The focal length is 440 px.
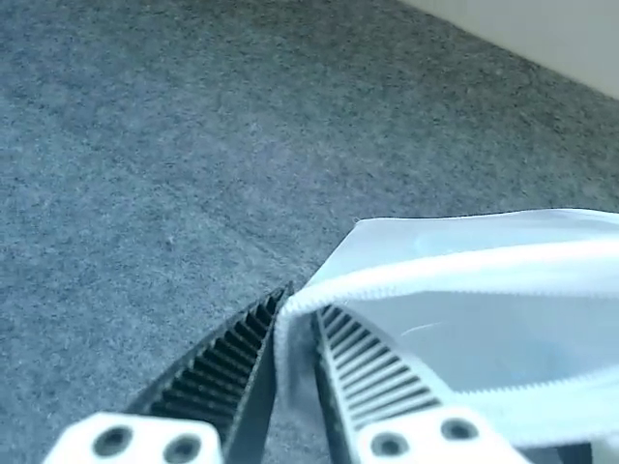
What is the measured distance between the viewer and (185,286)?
0.905ft

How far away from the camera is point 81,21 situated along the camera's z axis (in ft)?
1.217

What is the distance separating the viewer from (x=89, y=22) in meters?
0.371

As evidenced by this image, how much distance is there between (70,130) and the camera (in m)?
0.319

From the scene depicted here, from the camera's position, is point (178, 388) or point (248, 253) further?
point (248, 253)

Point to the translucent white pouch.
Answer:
[464,286]

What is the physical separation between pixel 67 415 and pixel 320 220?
0.190m

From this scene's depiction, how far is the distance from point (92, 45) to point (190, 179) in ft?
0.505

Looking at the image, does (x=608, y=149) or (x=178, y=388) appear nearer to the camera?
(x=178, y=388)

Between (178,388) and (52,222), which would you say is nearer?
(178,388)

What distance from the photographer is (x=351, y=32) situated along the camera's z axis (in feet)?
1.355

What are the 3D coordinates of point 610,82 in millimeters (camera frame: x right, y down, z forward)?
(287, -141, 414)

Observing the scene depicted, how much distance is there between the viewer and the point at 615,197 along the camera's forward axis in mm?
362

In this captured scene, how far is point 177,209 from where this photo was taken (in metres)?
0.301

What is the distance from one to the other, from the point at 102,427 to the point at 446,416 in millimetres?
61

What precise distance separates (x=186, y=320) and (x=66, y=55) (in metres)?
0.244

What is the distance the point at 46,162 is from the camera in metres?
0.304

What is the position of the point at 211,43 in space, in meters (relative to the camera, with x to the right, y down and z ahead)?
(-0.084, -0.162, 0.380)
